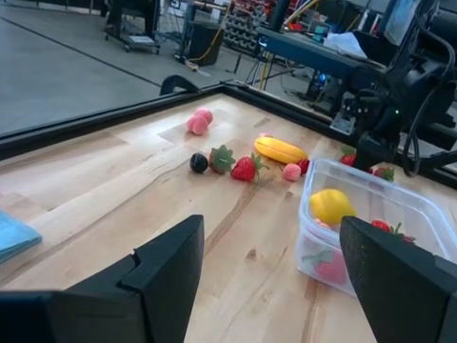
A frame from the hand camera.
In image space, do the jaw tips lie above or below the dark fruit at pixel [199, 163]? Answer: Below.
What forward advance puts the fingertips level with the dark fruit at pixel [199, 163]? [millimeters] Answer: 317 millimeters.
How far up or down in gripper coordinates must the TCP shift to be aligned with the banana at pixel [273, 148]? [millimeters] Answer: Down 85 millimeters.
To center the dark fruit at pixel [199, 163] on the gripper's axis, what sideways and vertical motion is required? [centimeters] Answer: Left 7.6 centimeters, down 7.7 centimeters.
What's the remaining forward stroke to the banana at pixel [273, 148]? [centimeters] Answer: 43.0 centimeters.
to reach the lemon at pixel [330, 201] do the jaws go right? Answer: Yes.
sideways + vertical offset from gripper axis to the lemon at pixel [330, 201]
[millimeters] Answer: Right 92 millimeters, down 101 millimeters.
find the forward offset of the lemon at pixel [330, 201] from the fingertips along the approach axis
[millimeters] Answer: 242 millimeters.
